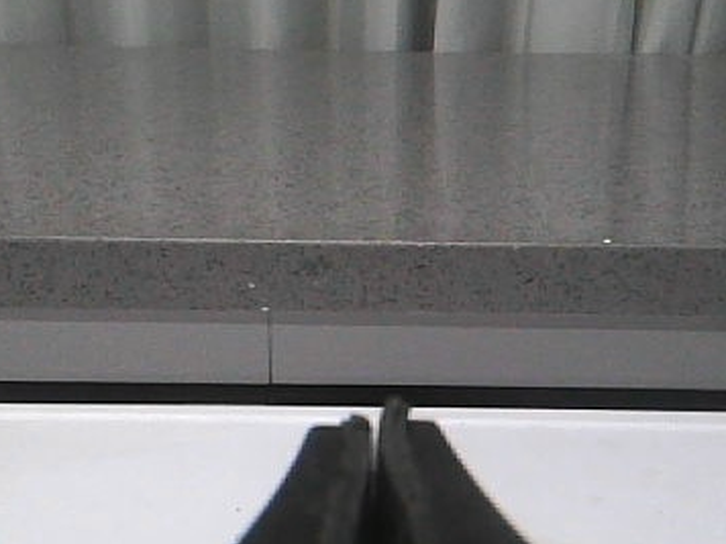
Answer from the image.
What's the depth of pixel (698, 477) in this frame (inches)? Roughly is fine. 19 inches
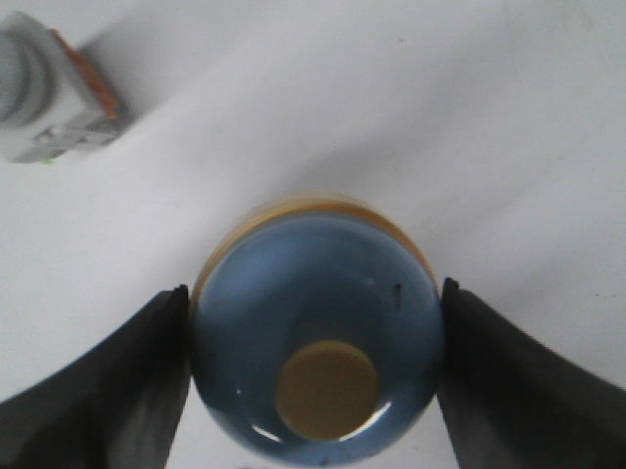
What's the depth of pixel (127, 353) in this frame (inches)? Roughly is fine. 3 inches
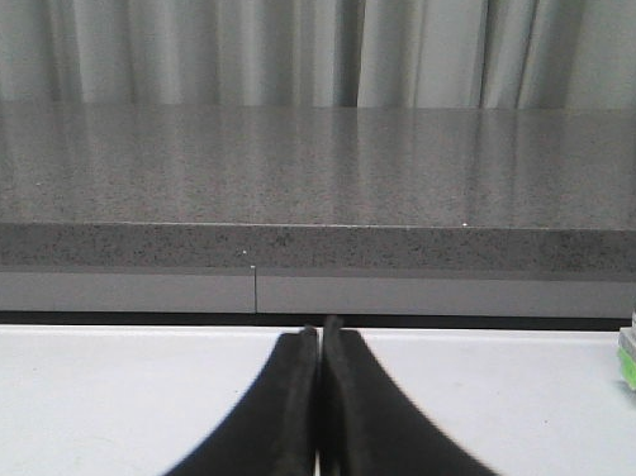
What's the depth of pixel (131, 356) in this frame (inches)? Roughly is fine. 20 inches
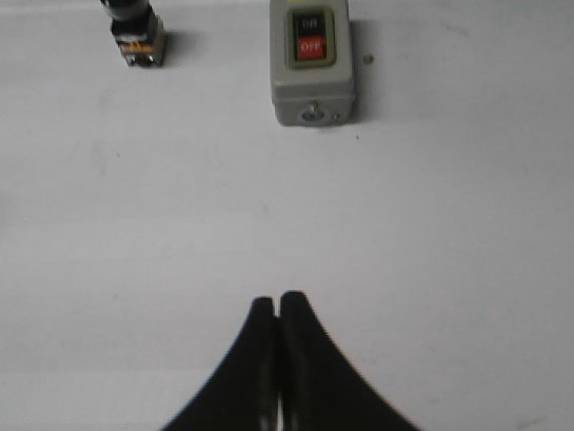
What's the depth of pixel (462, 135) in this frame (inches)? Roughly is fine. 15 inches
